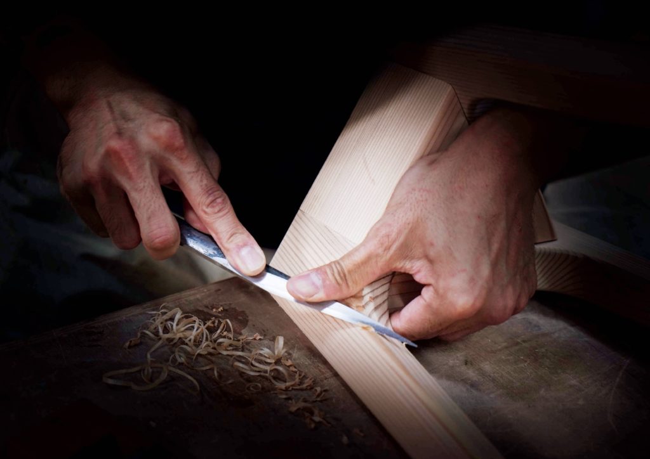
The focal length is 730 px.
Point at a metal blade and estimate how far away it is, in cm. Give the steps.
Pixel: (277, 282)
Opposite edges: (174, 214), (416, 347)
Size in the image = sqrt((416 - 174)^2 + (347 - 214)^2) = 276 px
Physical size ≈ 17.5 cm
Distance = focal length * physical size / size in the image = 730 * 17.5 / 276 = 46.3 cm
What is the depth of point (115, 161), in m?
0.462
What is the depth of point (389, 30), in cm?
48.9
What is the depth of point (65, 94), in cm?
49.8
